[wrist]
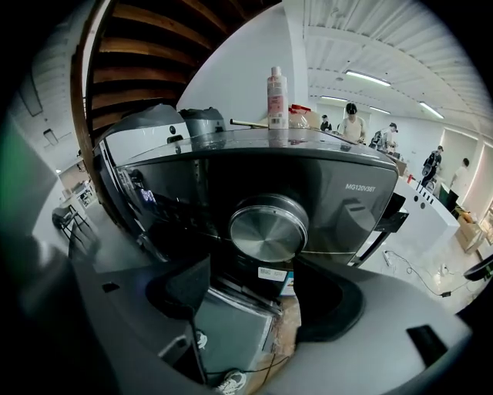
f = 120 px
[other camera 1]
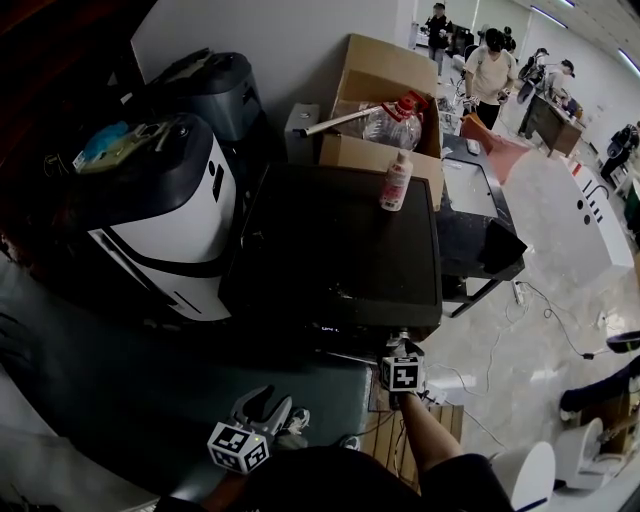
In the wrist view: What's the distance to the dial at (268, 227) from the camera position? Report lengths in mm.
81
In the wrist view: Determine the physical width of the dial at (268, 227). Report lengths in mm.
57
